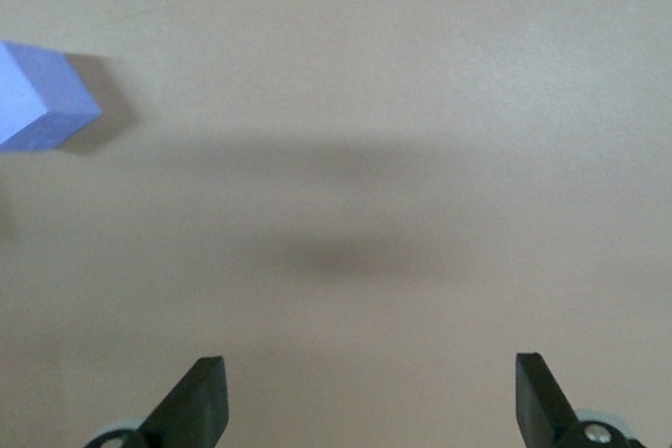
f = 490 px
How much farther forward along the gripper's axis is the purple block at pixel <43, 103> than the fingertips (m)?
About 0.22 meters
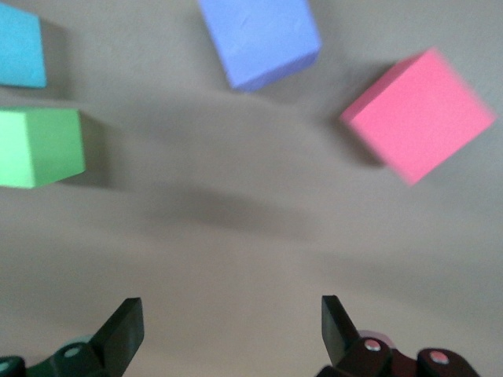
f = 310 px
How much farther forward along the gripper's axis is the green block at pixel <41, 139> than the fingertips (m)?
About 0.09 meters
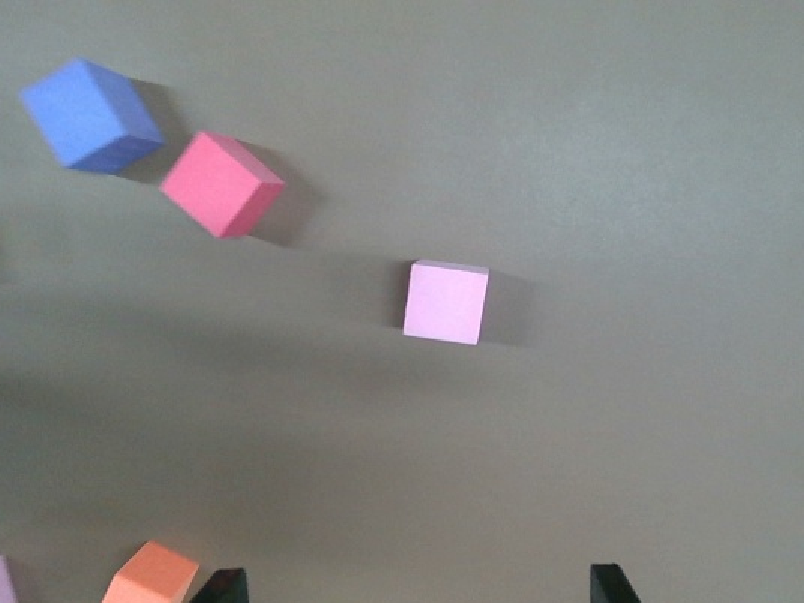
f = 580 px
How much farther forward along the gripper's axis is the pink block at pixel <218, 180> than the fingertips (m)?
About 0.31 meters
